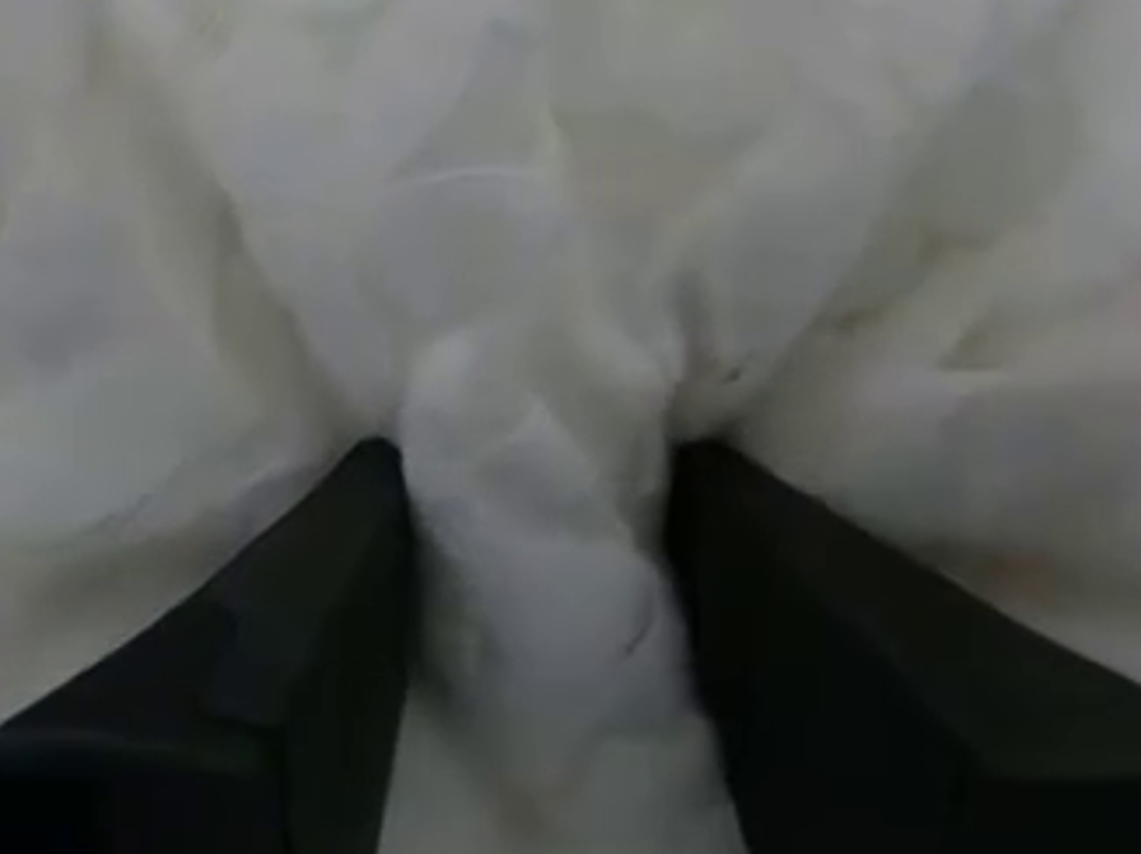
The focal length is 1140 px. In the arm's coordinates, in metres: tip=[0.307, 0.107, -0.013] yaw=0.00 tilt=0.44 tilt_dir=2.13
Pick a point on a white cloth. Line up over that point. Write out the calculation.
White cloth: at (369, 75)
Where the gripper would land: (549, 482)
Offset right in the image: about -0.018 m
Offset up in the image: about 0.040 m
Image right, in the arm's axes = (cos(yaw), sin(yaw)) = (cos(0.00), sin(0.00)) = (1.000, 0.000)
Image up, in the arm's axes = (-sin(yaw), cos(yaw)) = (0.000, 1.000)
Move = offset right * image right + offset up * image up = -0.018 * (1.000, 0.000) + 0.040 * (0.000, 1.000) = (-0.018, 0.040) m
Target = tip + move = (0.307, 0.107) + (-0.018, 0.040) = (0.289, 0.147) m
Distance to move = sqrt((-0.018)^2 + 0.040^2) = 0.044 m
Lined up before the move (within 0.02 m)? 0.044 >= 0.02, so no
